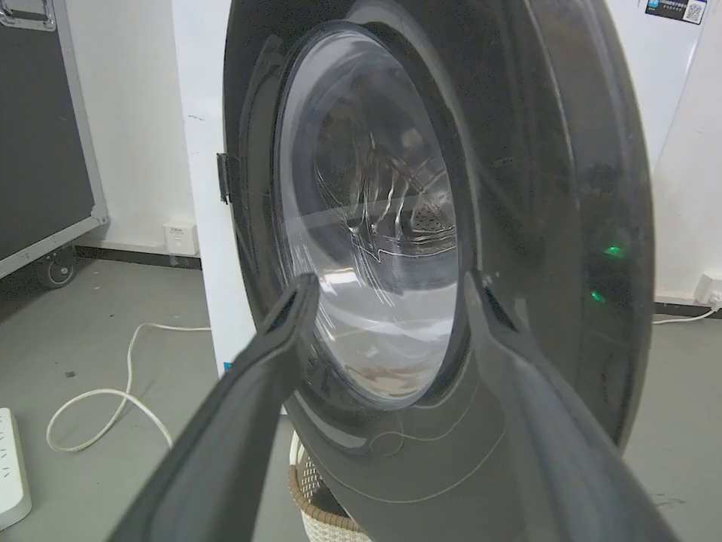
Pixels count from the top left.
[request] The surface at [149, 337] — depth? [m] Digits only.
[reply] 0.949
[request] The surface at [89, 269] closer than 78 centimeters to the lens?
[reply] no
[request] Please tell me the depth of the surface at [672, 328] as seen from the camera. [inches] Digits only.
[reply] 40.3
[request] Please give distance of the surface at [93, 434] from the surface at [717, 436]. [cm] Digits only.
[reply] 123.7
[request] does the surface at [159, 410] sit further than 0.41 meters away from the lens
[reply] yes
